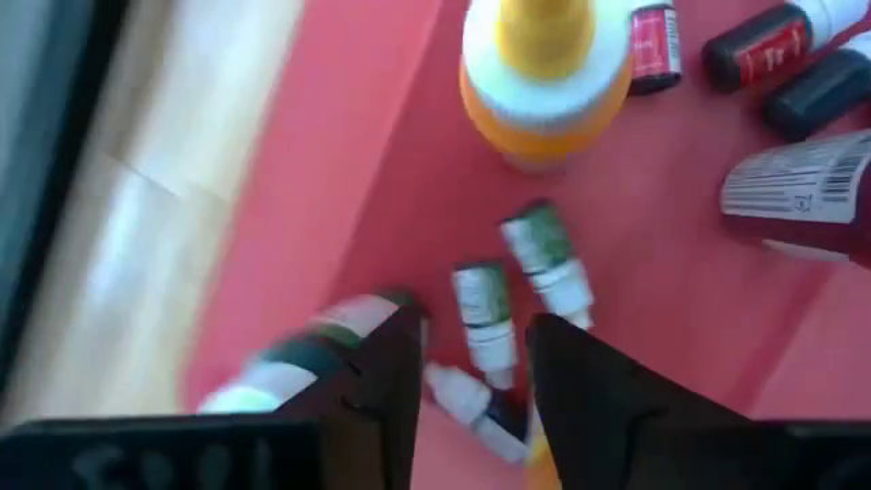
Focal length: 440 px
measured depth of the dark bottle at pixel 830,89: 5 inches.
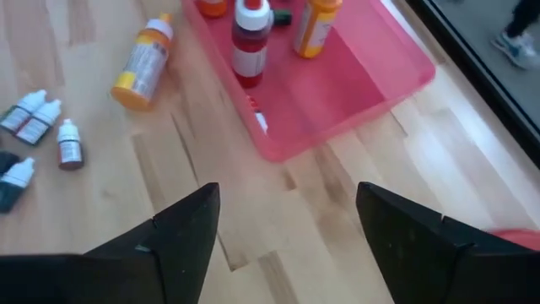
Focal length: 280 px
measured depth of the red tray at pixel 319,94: 12 inches.
